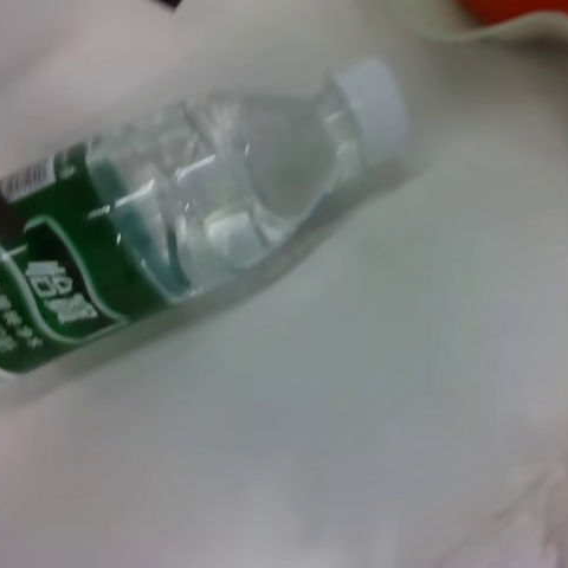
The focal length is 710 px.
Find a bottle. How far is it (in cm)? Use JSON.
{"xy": [156, 212], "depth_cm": 21.9}
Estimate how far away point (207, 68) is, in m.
0.296
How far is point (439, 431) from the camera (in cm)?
22.9
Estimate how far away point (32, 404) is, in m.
0.252
